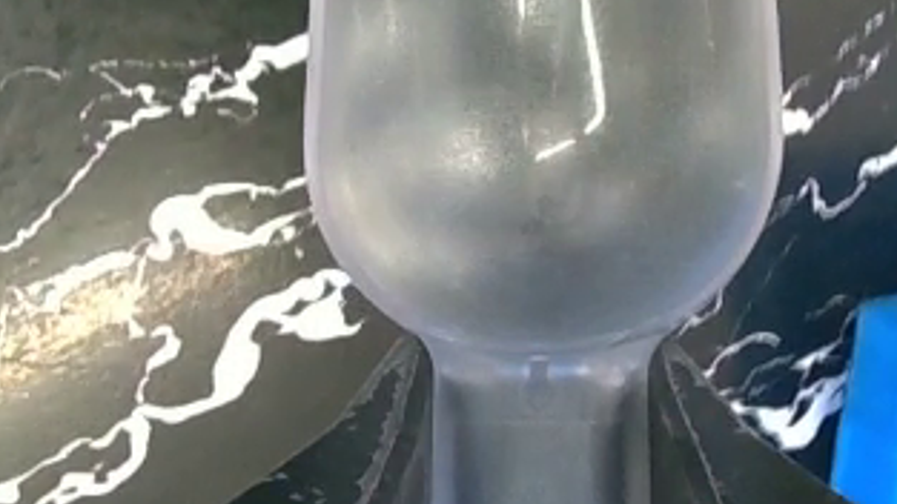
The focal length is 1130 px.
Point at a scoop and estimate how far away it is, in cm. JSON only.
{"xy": [540, 138], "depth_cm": 12.2}
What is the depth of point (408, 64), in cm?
12.5
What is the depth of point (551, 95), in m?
0.122
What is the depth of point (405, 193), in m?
0.125
